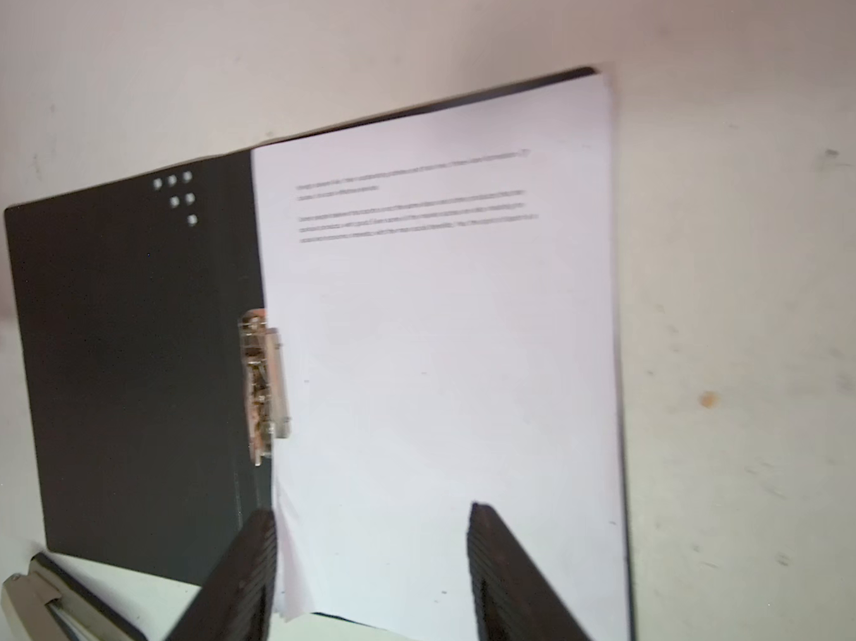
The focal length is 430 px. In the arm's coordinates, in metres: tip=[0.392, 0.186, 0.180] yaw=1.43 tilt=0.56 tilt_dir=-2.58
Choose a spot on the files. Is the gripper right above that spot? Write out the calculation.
Files: at (439, 336)
Going straight down, the gripper lands at: (472, 363)
Offset right in the picture ≈ -0.019 m
Offset up in the picture ≈ 0.013 m
Picture right, in the arm's axes = (cos(yaw), sin(yaw)) = (cos(1.43), sin(1.43)) = (0.140, 0.990)
Picture up, in the arm's axes = (-sin(yaw), cos(yaw)) = (-0.990, 0.140)
Move = offset right * picture right + offset up * picture up = -0.019 * (0.140, 0.990) + 0.013 * (-0.990, 0.140) = (-0.016, -0.017) m
Target = tip + move = (0.392, 0.186) + (-0.016, -0.017) = (0.376, 0.169) m
Distance to move = sqrt((-0.016)^2 + (-0.017)^2) = 0.023 m
Lined up (within 0.02 m)? 0.023 >= 0.02, so no
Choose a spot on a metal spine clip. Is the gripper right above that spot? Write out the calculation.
Metal spine clip: at (262, 382)
Going straight down, the gripper lands at: (472, 363)
Offset right in the picture ≈ -0.145 m
Offset up in the picture ≈ -0.024 m
Picture right, in the arm's axes = (cos(yaw), sin(yaw)) = (cos(1.43), sin(1.43)) = (0.140, 0.990)
Picture up, in the arm's axes = (-sin(yaw), cos(yaw)) = (-0.990, 0.140)
Move = offset right * picture right + offset up * picture up = -0.145 * (0.140, 0.990) + (-0.024) * (-0.990, 0.140) = (0.003, -0.147) m
Target = tip + move = (0.392, 0.186) + (0.003, -0.147) = (0.395, 0.039) m
Distance to move = sqrt(0.003^2 + (-0.147)^2) = 0.147 m
Lined up (within 0.02 m)? 0.147 >= 0.02, so no
